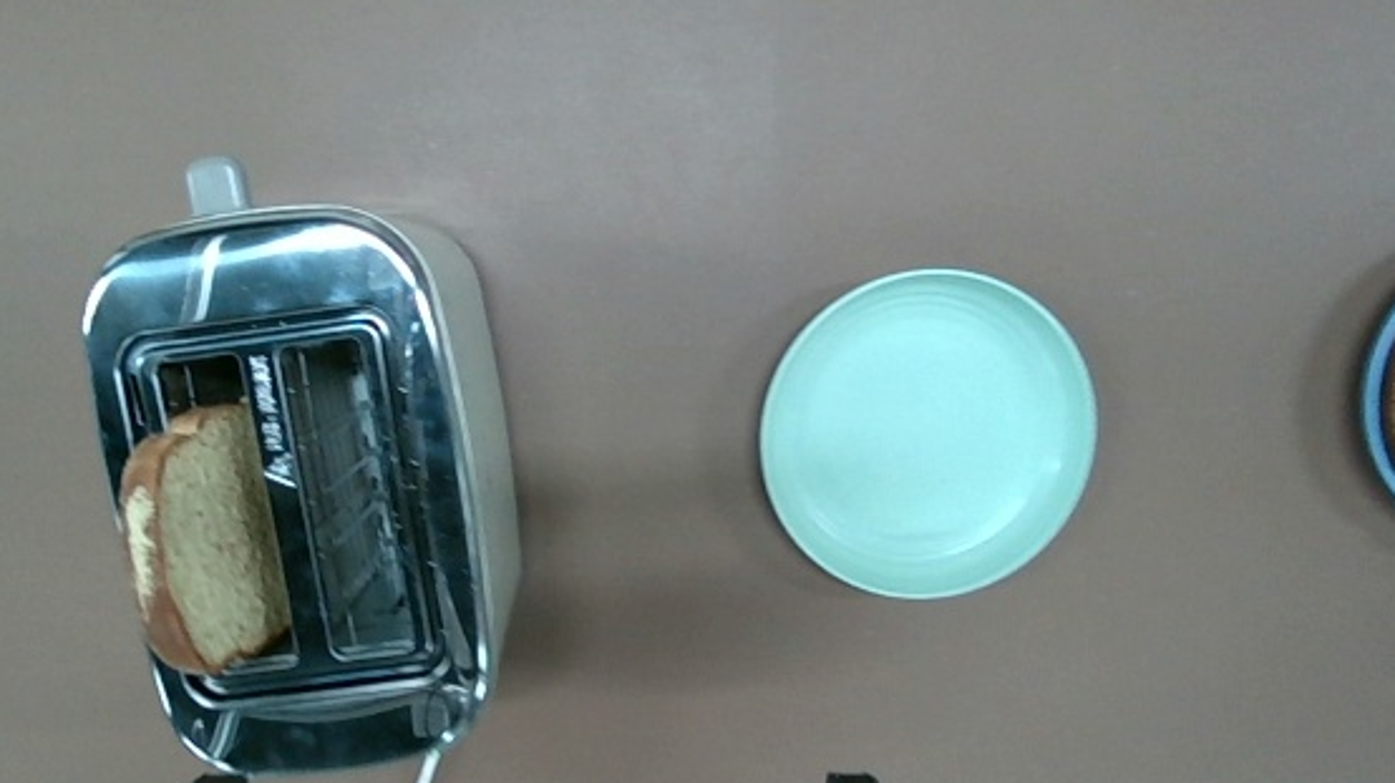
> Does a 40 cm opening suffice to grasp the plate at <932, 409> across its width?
Yes.
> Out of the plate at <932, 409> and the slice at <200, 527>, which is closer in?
The slice.
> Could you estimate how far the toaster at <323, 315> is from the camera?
0.405 m.
